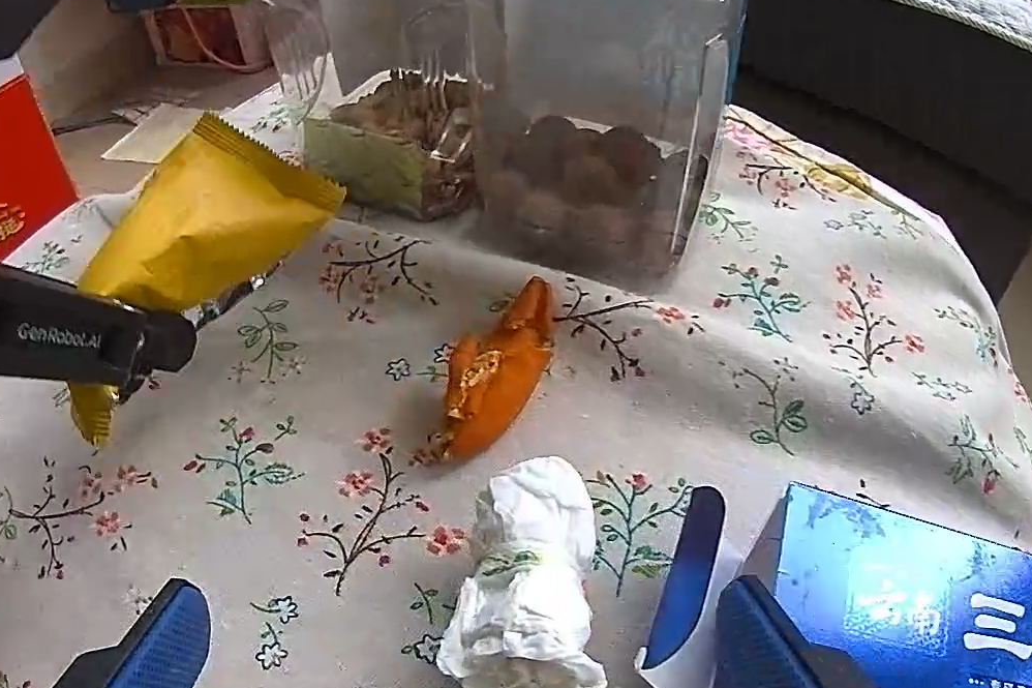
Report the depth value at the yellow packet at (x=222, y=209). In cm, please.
18.9 cm
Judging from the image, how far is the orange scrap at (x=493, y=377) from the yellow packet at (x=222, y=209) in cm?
10.3 cm
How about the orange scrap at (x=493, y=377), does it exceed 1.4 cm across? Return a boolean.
true
